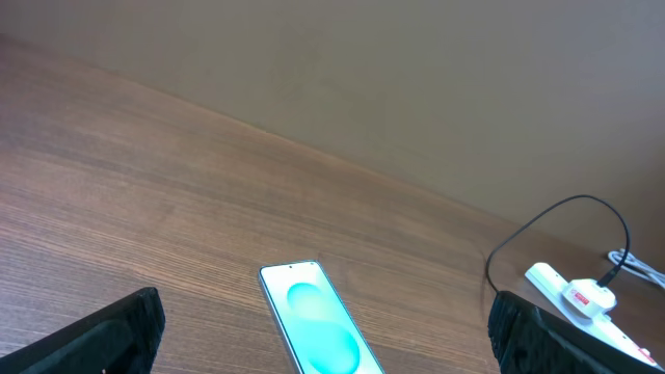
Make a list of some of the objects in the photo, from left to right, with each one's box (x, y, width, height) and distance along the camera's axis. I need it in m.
smartphone: [259, 261, 124, 113], 0.286 m
white power strip: [526, 263, 134, 105], 0.519 m
white power adapter: [562, 279, 55, 40], 0.454 m

